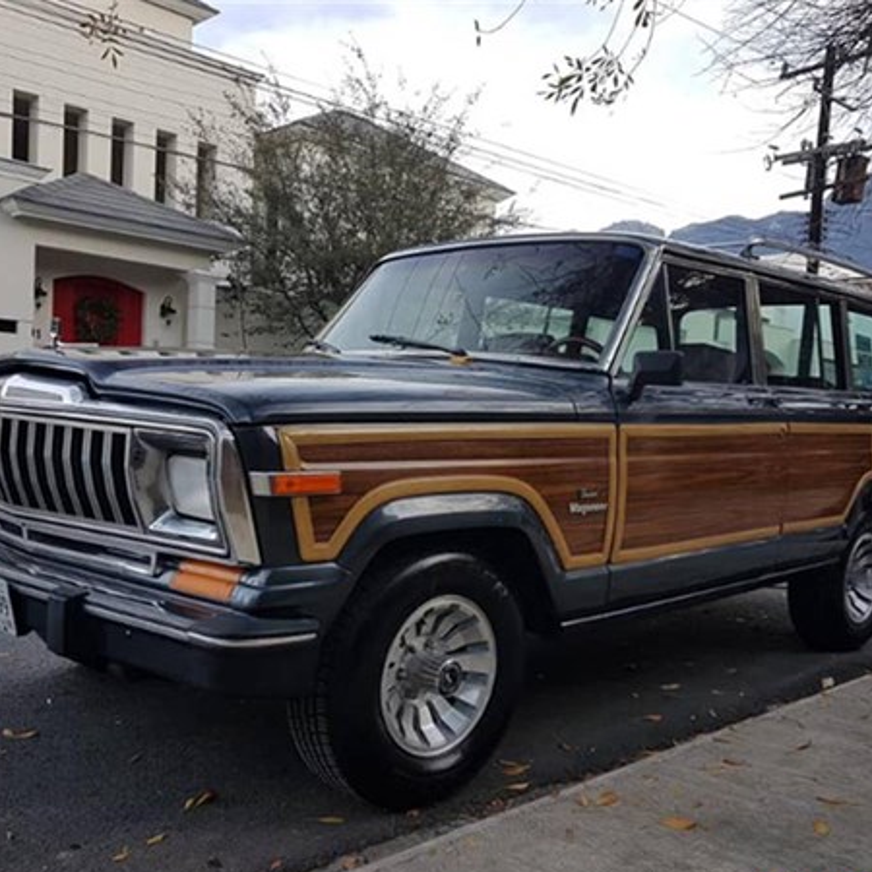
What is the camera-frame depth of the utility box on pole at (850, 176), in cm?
787.5
